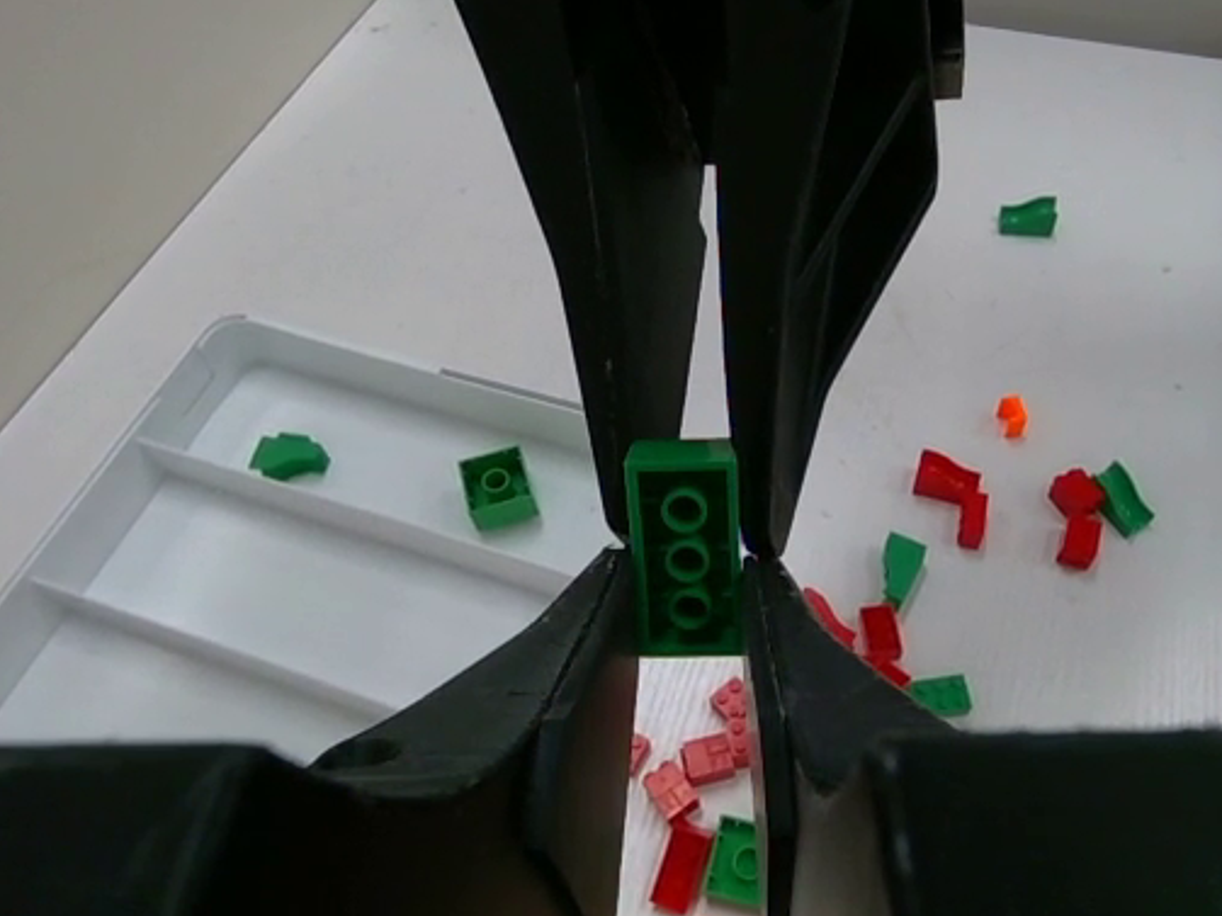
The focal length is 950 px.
(1) in the image, relative to the small green brick seen at (x=499, y=492), is the white tray seen at (x=207, y=601) left or right?
1: left
2: right
Solution: 1
(2) Looking at the gripper camera image, is the small green brick seen at (x=499, y=492) wider than 10 mm?
1: Yes
2: No
Solution: 1
